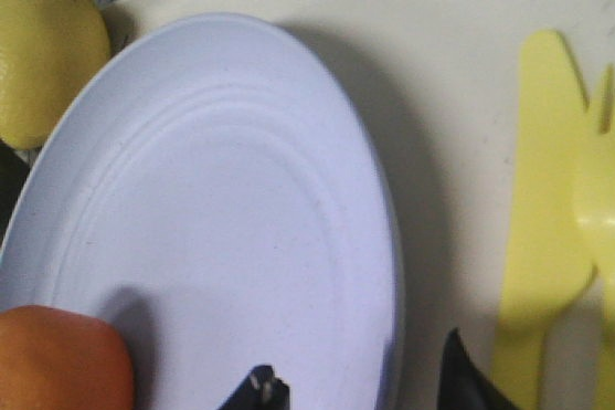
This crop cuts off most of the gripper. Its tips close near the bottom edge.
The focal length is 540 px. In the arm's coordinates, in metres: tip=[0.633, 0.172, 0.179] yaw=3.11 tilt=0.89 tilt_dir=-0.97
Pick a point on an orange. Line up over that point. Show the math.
Orange: at (67, 391)
Spot straight below the gripper: (452, 407)
Offset right in the image ~ -0.120 m
Offset up in the image ~ 0.009 m
Image right, in the arm's axes = (cos(yaw), sin(yaw)) = (cos(3.11), sin(3.11)) = (-1.000, 0.032)
Image up, in the arm's axes = (-sin(yaw), cos(yaw)) = (-0.032, -1.000)
Move = offset right * image right + offset up * image up = -0.120 * (-1.000, 0.032) + 0.009 * (-0.032, -1.000) = (0.120, -0.013) m
Goal = tip + move = (0.633, 0.172) + (0.120, -0.013) = (0.753, 0.159) m
Distance to move = sqrt(0.120**2 + (-0.013)**2) = 0.121 m
Lined up to begin with (within 0.02 m)? 0.121 >= 0.02, so no
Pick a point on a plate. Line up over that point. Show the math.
Plate: at (204, 210)
Spot straight below the gripper: (452, 407)
Offset right in the image ~ -0.101 m
Offset up in the image ~ 0.081 m
Image right, in the arm's axes = (cos(yaw), sin(yaw)) = (cos(3.11), sin(3.11)) = (-1.000, 0.032)
Image up, in the arm's axes = (-sin(yaw), cos(yaw)) = (-0.032, -1.000)
Move = offset right * image right + offset up * image up = -0.101 * (-1.000, 0.032) + 0.081 * (-0.032, -1.000) = (0.098, -0.084) m
Goal = tip + move = (0.633, 0.172) + (0.098, -0.084) = (0.731, 0.088) m
Distance to move = sqrt(0.098**2 + (-0.084)**2) = 0.129 m
Lined up to begin with (within 0.02 m)? 0.129 >= 0.02, so no
